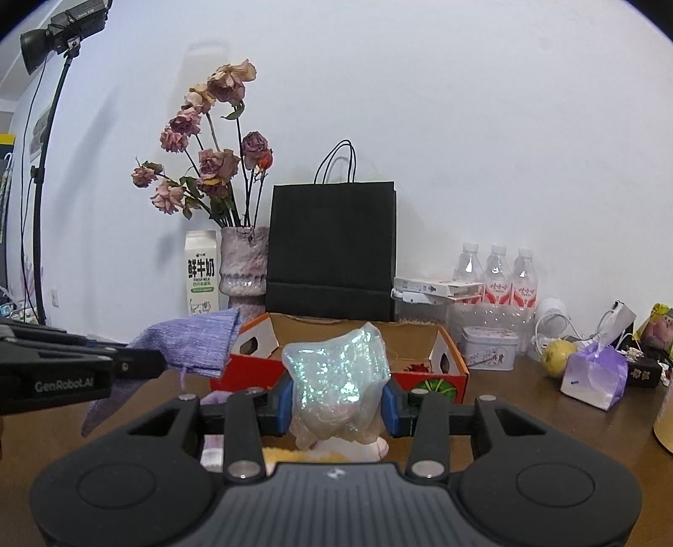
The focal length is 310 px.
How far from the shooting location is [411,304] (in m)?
0.57

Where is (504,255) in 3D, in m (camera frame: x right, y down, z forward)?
(0.348, -0.100, 0.580)

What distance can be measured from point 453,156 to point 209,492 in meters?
0.71

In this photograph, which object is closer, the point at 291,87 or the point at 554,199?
the point at 554,199

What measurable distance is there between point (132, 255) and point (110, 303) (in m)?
0.24

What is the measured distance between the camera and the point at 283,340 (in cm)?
60.1

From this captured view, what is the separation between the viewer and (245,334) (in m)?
0.49

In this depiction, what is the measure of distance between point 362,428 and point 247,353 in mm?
396

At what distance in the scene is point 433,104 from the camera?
0.58 m

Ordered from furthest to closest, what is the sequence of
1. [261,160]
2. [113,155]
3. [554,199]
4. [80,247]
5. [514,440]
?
[80,247] → [113,155] → [554,199] → [261,160] → [514,440]

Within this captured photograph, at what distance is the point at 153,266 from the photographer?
33.95 inches

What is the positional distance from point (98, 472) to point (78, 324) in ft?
5.01

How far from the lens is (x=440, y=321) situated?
1.842ft

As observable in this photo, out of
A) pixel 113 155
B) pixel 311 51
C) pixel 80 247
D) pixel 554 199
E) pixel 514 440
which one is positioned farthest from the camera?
pixel 80 247

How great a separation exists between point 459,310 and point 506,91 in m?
0.53

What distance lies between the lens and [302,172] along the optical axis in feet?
2.25

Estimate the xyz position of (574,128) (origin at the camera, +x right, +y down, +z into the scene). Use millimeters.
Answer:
(559, -414, 487)

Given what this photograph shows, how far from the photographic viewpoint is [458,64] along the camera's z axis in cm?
53.6

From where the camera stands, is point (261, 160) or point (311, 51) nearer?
point (261, 160)

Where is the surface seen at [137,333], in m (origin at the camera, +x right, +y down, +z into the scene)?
(-0.705, 0.106, 0.939)

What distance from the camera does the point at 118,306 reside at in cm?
94.9

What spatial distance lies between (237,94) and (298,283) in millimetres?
379
